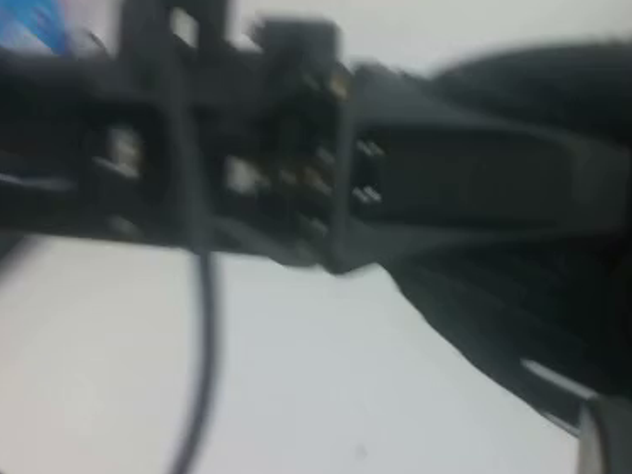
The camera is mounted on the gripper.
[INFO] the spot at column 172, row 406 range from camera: 0.670 meters
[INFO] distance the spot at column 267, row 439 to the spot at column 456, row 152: 0.391 meters
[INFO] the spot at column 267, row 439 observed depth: 0.614 meters
